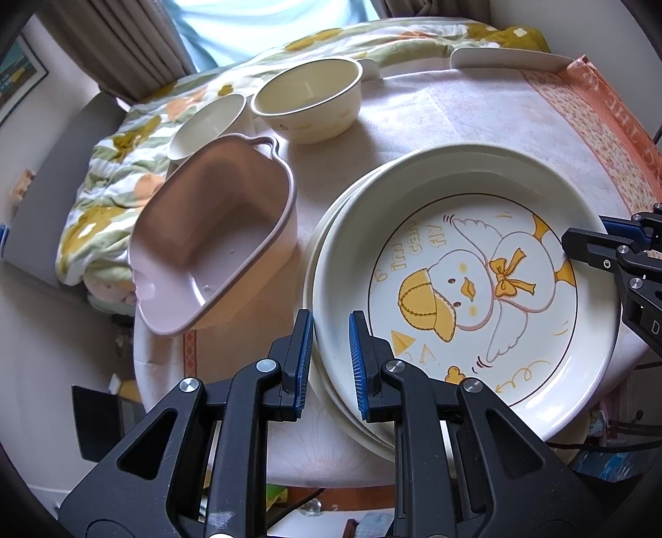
### Which object has the greater depth, the pink heart-shaped basin seen at (219, 236) or the spot at pixel (336, 281)?
pink heart-shaped basin seen at (219, 236)

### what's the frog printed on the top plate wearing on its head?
It's a duck, not a frog; it wears a yellow cap.

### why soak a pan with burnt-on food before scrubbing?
Loosens the stuck food

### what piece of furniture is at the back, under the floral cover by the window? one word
Bed

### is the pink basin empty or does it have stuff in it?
The pink basin is empty.

### How far back from the lens is the point seen at (206, 123) (metres)?
0.266

### Tell me which of the point seen at (331, 248) and the spot at pixel (200, 166) is more distant from the lens.
spot at pixel (200, 166)

### dist the point seen at (206, 123) to the pink heart-shaped basin seen at (219, 236) (metres)?
0.165

